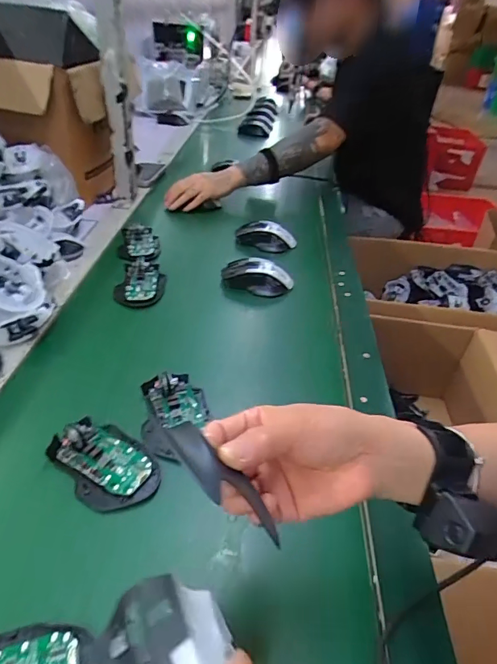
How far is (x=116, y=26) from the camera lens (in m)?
0.815

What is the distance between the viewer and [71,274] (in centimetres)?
70.3

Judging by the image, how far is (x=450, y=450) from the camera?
0.299 meters

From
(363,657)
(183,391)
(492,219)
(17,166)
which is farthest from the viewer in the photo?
(492,219)

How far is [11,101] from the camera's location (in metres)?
0.793

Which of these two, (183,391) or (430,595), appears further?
(183,391)

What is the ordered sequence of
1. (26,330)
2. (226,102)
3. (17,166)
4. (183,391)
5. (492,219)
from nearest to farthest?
(183,391) → (26,330) → (17,166) → (492,219) → (226,102)

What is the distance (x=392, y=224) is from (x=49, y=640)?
1335 millimetres

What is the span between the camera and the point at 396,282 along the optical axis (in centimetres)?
119.8

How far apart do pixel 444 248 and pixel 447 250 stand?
0.45 inches

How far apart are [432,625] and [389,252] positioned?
96.3 cm

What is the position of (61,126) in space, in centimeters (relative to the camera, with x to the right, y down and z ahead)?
(-35.4, -38.8, 82.7)

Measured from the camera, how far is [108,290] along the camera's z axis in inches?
26.40

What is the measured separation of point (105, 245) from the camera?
2.639ft

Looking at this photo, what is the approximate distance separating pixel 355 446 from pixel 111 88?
85.2cm

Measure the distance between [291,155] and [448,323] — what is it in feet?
1.570

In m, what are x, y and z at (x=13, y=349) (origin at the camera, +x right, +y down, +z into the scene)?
(-0.295, 0.023, 0.551)

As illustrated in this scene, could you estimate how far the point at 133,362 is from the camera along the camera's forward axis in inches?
25.13

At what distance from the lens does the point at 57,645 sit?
307 millimetres

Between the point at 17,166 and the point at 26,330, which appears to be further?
the point at 17,166

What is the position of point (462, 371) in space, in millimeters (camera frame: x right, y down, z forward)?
(441, 80, 902)

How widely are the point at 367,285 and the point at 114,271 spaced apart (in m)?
0.741

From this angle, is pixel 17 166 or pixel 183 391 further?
pixel 17 166
